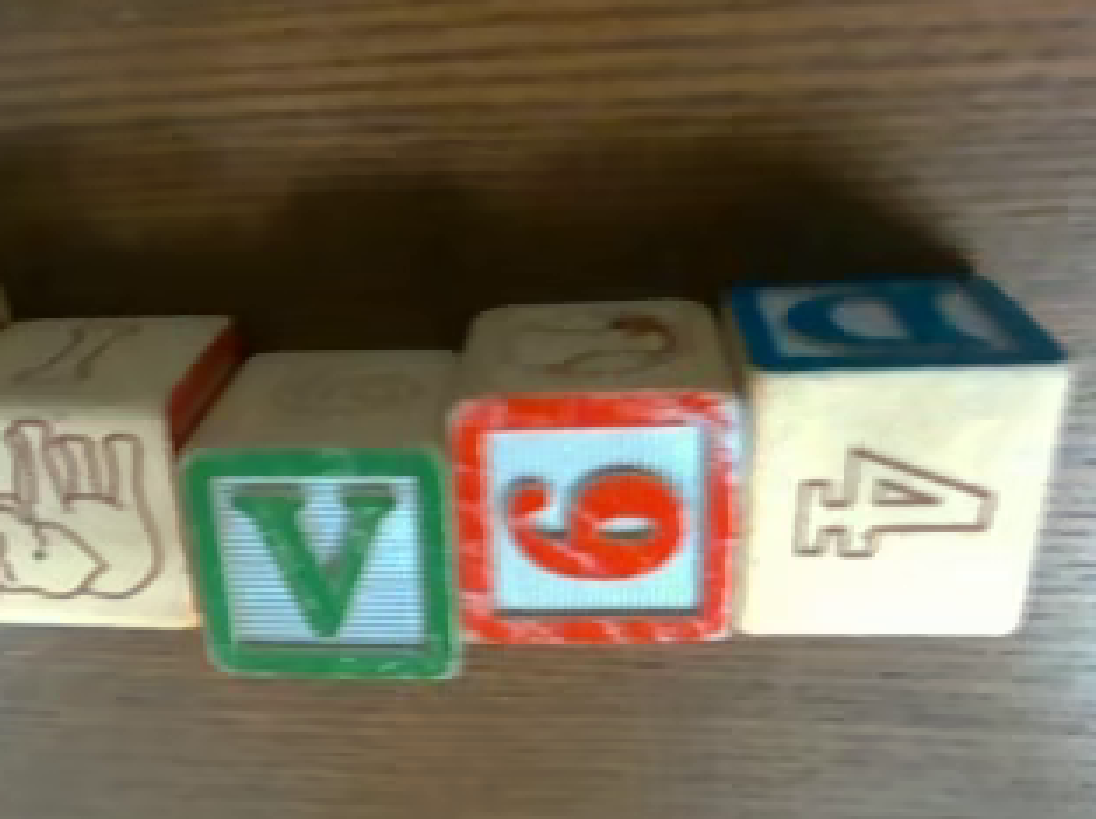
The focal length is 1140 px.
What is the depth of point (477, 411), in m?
0.116
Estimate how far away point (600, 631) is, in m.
0.126
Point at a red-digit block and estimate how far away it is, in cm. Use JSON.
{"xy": [593, 418], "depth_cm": 11.4}
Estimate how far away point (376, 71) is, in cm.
13.0
